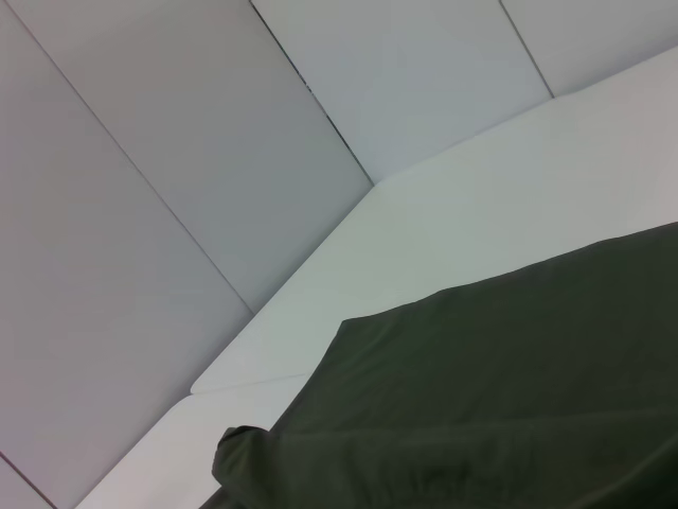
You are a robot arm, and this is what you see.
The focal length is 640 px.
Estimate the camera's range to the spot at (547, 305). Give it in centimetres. That's 50.7 centimeters.
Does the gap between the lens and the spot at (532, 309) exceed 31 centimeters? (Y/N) Y
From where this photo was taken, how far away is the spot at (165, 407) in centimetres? 90.4 centimeters or so.
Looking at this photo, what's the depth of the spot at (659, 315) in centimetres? Around 41.3 centimeters.
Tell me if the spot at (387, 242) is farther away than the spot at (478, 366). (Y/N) Y
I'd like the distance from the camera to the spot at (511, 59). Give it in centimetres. Looks like 99.0 centimeters.
